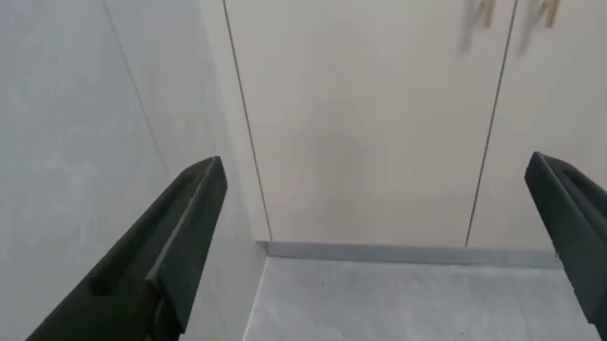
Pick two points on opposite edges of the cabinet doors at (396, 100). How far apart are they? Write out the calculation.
True size: about 39.0 cm
Edge pixels: (245, 100), (494, 100)
Apparent size = 494 - 245 = 249 px
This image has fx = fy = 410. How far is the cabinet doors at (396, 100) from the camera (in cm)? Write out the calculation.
Distance from the camera = focal length * true size / apparent size = 410 * 39.0 / 249 = 64.2 cm
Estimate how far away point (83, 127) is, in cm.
41.0
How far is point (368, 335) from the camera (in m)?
0.848
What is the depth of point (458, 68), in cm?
60.4
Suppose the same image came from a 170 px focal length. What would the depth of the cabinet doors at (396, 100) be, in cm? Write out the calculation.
Distance from the camera = focal length * true size / apparent size = 170 * 39.0 / 249 = 26.6 cm
